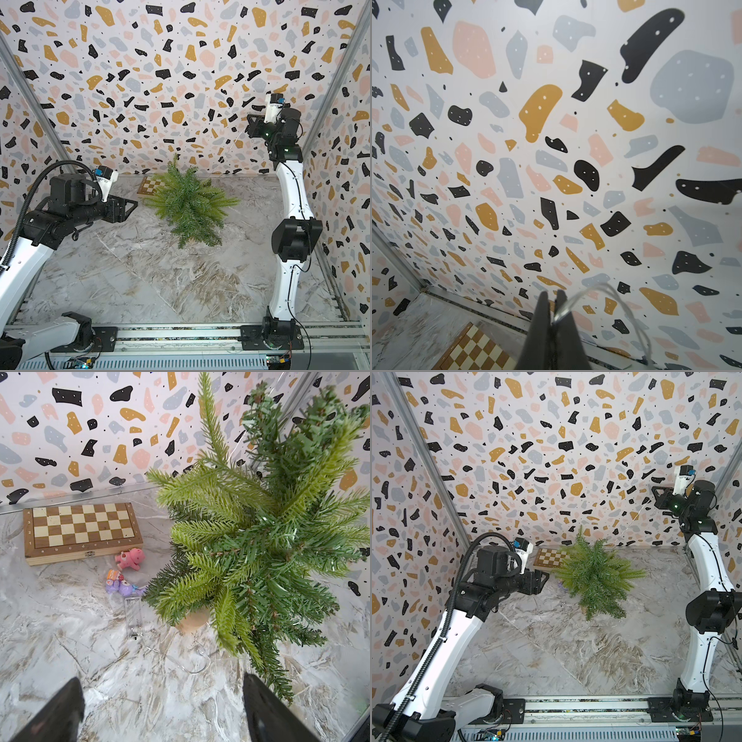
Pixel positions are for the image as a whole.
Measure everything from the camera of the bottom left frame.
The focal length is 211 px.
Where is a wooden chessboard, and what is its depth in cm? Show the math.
Pixel: (82, 531)
Endpoints: (77, 505), (85, 557)
Size in pixels = sqrt((85 - 77)^2 + (557 - 505)^2) = 53 px
True size ≈ 12.2 cm
Depth = focal length * true size / size in pixels = 211 * 12.2 / 53 = 48.6 cm
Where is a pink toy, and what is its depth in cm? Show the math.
Pixel: (129, 558)
Endpoints: (118, 565), (144, 556)
Size in pixels = sqrt((144 - 118)^2 + (565 - 556)^2) = 28 px
True size ≈ 6.2 cm
Depth = focal length * true size / size in pixels = 211 * 6.2 / 28 = 46.7 cm
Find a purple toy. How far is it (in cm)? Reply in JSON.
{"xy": [122, 586], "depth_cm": 42.9}
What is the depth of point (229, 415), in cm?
61.0
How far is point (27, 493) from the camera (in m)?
0.493
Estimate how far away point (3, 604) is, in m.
0.386
